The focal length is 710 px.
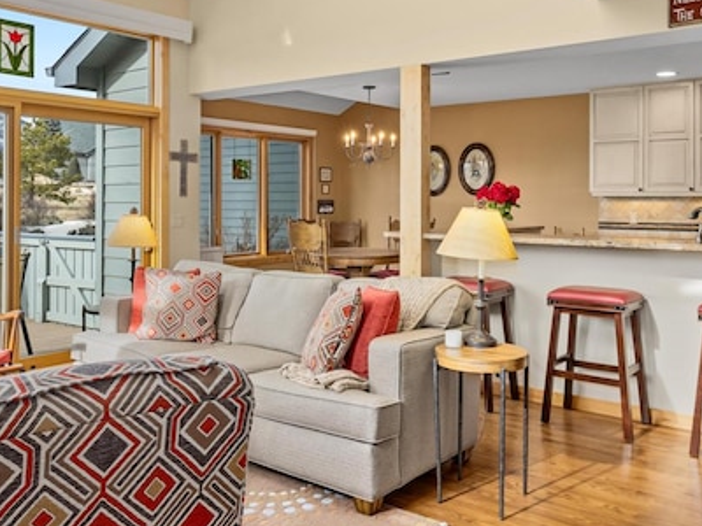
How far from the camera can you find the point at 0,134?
5070mm

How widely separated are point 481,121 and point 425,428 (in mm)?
5885

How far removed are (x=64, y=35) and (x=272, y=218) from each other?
353cm

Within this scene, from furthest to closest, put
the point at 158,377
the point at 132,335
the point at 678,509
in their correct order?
1. the point at 132,335
2. the point at 678,509
3. the point at 158,377

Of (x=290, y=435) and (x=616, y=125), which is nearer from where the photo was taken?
(x=290, y=435)

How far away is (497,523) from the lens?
2858 mm

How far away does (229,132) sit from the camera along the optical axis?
309 inches

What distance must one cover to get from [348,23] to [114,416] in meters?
4.57

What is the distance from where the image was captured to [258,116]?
810 cm

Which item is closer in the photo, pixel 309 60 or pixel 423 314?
pixel 423 314

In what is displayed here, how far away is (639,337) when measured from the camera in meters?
4.18

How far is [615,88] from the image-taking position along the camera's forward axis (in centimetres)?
690

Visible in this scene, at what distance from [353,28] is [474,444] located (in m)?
3.07

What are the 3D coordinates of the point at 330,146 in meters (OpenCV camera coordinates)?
(-0.26, -1.52, 9.18)

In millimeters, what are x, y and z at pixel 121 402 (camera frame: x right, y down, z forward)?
(-320, 195, 996)

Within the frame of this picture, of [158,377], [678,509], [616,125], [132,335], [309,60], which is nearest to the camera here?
[158,377]

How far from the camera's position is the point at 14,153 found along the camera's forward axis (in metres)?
5.10

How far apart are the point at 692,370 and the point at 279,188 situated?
5531 millimetres

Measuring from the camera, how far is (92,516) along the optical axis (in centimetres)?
99

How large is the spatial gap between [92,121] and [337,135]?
411cm

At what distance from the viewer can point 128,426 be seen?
3.29 ft

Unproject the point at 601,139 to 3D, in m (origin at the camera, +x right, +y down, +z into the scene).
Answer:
(2.50, -1.24, 7.00)

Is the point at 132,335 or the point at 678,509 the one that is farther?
the point at 132,335
